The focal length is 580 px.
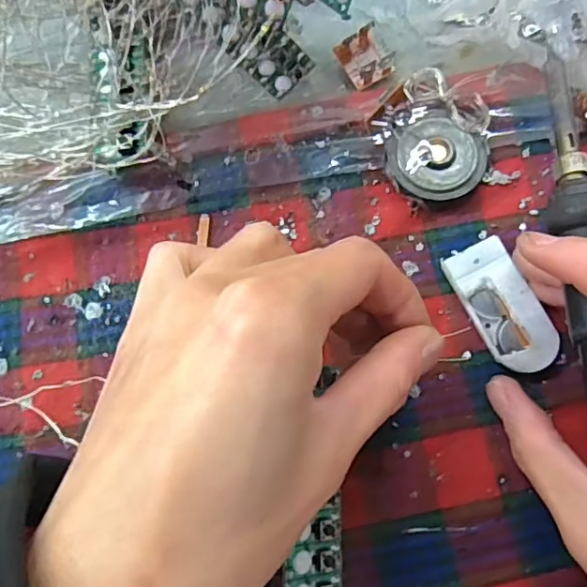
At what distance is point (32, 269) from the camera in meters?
0.238

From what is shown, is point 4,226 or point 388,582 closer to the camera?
point 388,582

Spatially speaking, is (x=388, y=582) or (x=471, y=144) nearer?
(x=388, y=582)

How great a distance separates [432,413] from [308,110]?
131 mm

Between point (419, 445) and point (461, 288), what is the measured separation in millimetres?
59

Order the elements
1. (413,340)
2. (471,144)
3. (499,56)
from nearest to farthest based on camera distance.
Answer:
1. (413,340)
2. (471,144)
3. (499,56)

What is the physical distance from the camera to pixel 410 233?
224 millimetres

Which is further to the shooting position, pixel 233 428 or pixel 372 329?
pixel 372 329

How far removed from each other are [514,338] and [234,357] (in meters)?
0.124

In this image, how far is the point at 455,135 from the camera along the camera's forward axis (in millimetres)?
221

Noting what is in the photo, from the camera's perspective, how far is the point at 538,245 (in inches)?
6.59

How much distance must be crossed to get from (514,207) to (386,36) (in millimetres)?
97

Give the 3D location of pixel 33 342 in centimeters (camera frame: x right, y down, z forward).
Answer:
(-9.6, 1.8, 23.1)

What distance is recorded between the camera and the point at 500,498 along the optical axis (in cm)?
19.7

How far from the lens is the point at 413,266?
0.222m

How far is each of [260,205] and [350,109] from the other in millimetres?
55

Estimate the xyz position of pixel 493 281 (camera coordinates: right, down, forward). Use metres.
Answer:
(0.075, -0.004, 0.209)

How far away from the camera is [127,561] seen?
0.384 ft

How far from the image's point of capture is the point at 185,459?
11.9 cm

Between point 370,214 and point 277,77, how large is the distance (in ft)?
0.224

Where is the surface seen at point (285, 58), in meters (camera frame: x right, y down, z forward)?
(-0.003, -0.093, 0.227)

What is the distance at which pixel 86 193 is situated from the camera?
0.795ft

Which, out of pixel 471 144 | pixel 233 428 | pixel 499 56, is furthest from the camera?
pixel 499 56
